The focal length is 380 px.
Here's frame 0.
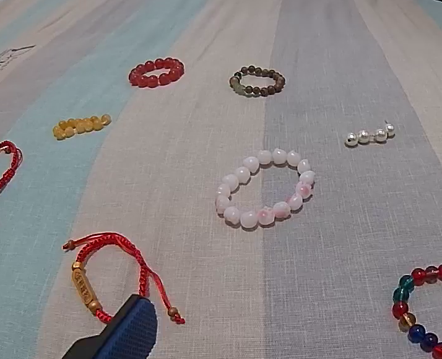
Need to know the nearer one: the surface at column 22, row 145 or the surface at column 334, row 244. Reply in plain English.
The surface at column 334, row 244, by the look of it.
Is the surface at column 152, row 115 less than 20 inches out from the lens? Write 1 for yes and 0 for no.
1
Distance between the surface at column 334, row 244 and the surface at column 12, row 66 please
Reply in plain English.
That's roughly 24.8 inches.
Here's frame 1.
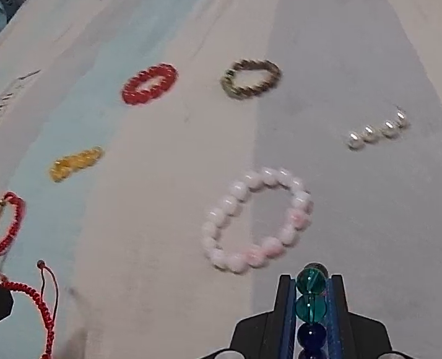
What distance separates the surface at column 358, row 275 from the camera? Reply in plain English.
7.8 inches from the camera.
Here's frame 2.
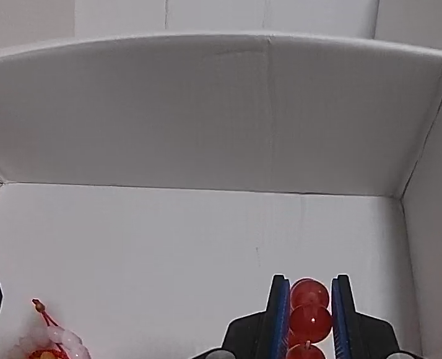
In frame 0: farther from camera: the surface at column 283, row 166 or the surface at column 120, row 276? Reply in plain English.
The surface at column 283, row 166 is more distant.
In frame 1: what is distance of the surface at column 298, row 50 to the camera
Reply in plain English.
The camera is 14.8 inches from the surface at column 298, row 50.
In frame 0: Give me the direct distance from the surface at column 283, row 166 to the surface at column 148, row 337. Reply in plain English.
About 8.4 inches, straight-line.
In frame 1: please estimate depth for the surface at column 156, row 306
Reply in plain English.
Estimated at 9.2 inches.
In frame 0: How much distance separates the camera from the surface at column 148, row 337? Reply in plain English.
Approximately 4.2 inches.
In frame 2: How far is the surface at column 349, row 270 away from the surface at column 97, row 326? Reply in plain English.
Roughly 6.3 inches in a straight line.
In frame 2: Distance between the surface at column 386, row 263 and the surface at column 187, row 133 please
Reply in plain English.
Somewhere around 5.7 inches.
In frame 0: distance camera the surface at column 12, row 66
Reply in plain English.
Roughly 23.4 inches.
